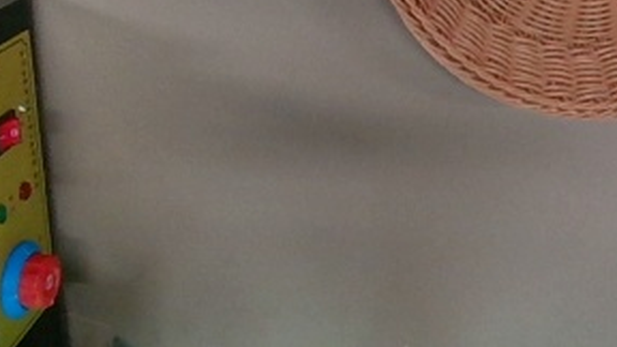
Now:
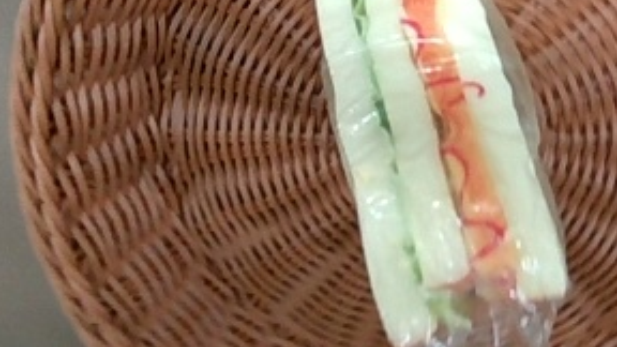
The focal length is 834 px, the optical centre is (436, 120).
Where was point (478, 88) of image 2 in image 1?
out of view
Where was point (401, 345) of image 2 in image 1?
out of view
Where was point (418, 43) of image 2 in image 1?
out of view
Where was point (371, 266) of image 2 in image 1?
out of view
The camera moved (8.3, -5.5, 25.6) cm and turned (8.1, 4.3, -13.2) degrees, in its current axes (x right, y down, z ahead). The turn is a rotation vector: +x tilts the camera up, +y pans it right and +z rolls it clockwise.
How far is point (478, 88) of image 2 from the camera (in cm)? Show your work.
Same point in image 1: out of view, so can't triangulate
Depth by eye ≈ 22.9 cm
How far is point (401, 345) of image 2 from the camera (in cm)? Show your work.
Same point in image 1: out of view, so can't triangulate
Depth by eye ≈ 20.6 cm
